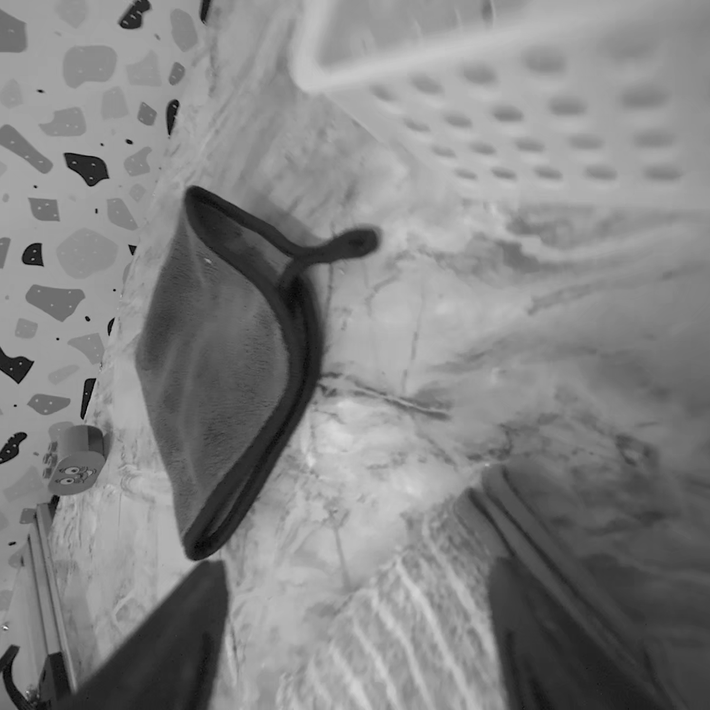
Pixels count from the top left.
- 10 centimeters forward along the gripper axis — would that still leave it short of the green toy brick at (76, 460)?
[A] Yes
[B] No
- [A]
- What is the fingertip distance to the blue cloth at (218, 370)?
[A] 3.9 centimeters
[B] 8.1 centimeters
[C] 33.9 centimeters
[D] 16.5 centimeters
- [D]
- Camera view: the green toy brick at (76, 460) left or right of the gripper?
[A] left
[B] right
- [A]
